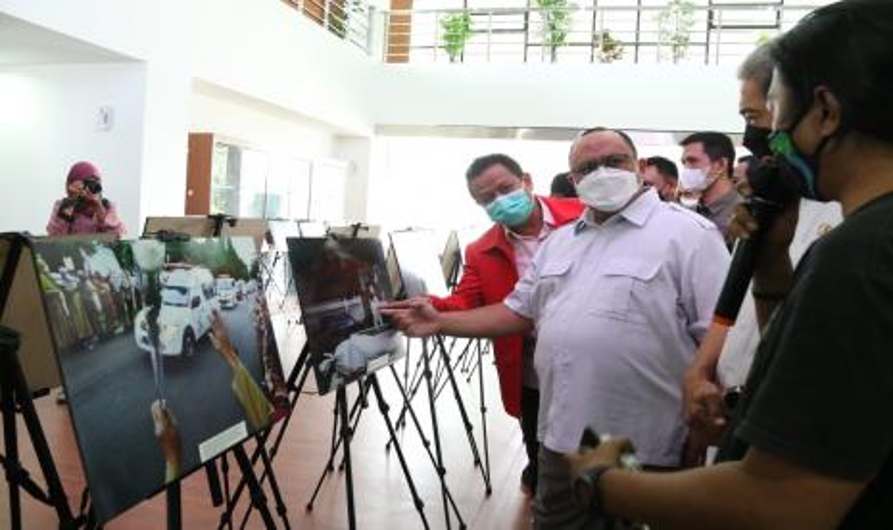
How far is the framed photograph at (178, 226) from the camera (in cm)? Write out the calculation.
Endpoints: (143, 227), (213, 225)
Actual size ≈ 34.1 cm
Size in the image = √((213 - 143)² + (227 - 225)²) = 70 px
Focal length ≈ 720 px
Depth = focal length × actual size / size in the image = 720 × 34.1 / 70 = 350.7 cm
